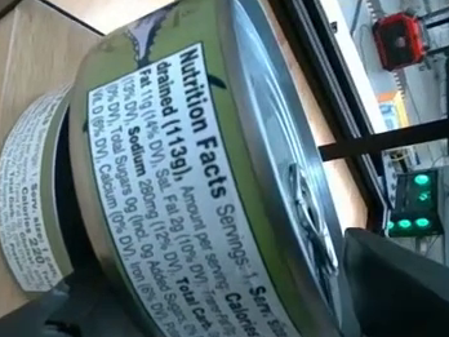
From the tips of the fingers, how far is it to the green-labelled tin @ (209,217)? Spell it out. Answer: four centimetres
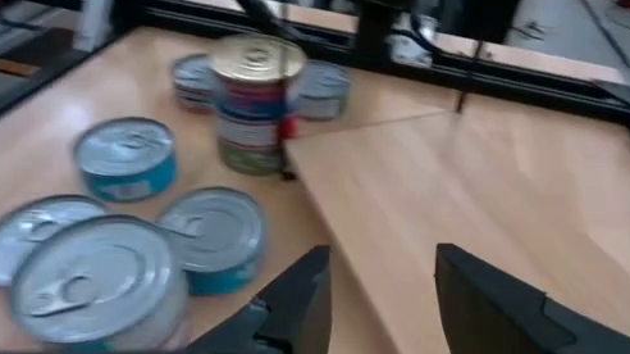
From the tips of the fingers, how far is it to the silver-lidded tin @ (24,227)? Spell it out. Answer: thirty-one centimetres
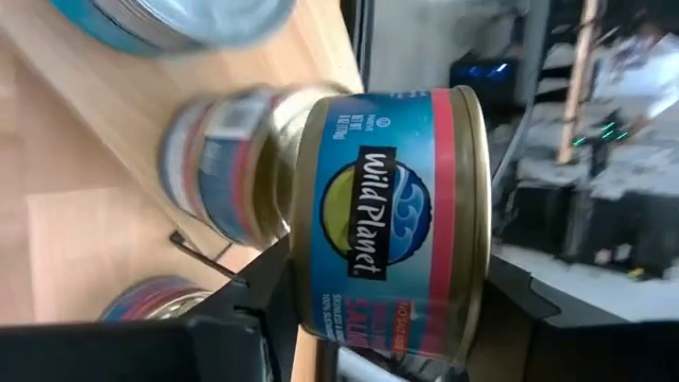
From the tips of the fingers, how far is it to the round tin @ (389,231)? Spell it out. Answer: three centimetres
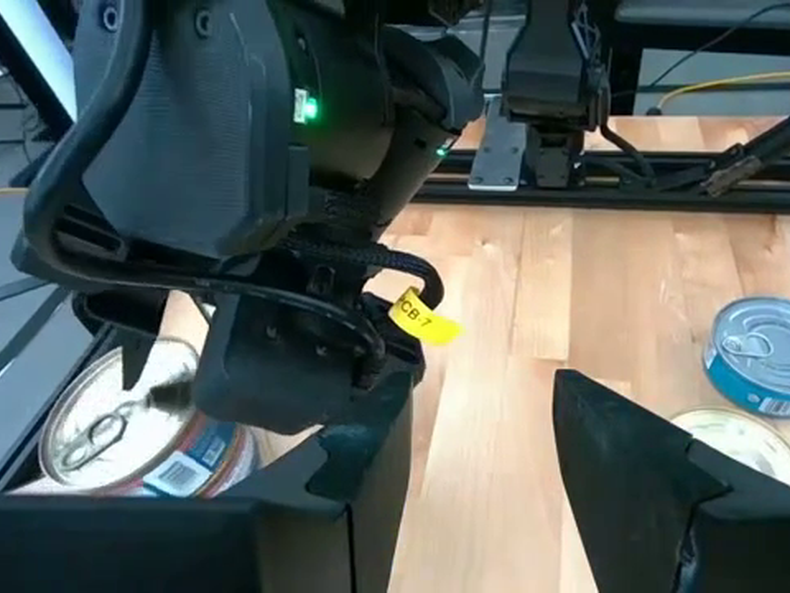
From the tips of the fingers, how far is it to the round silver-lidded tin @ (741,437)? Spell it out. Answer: twenty-seven centimetres
